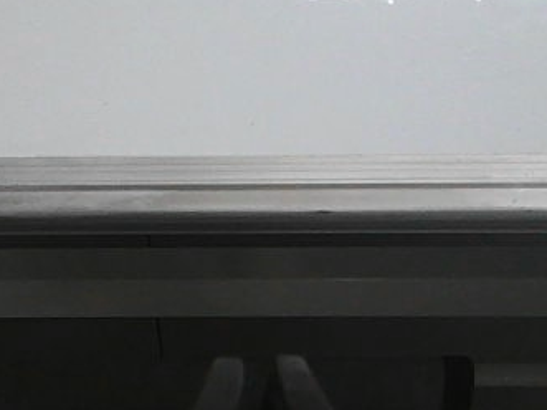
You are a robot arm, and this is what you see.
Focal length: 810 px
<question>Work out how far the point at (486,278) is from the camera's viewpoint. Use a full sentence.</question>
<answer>The estimated depth of the point at (486,278) from the camera is 10.3 inches.</answer>
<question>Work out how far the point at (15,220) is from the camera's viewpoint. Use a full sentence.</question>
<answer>The estimated depth of the point at (15,220) from the camera is 9.1 inches.</answer>
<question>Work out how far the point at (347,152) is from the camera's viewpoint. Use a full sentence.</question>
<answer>The estimated depth of the point at (347,152) from the camera is 9.6 inches.</answer>
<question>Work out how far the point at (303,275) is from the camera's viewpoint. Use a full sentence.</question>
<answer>The estimated depth of the point at (303,275) from the camera is 10.2 inches.</answer>
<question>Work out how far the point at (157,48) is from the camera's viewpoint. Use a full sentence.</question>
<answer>The estimated depth of the point at (157,48) from the camera is 9.8 inches.</answer>
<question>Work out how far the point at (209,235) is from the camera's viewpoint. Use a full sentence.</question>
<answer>The estimated depth of the point at (209,235) from the camera is 9.7 inches.</answer>
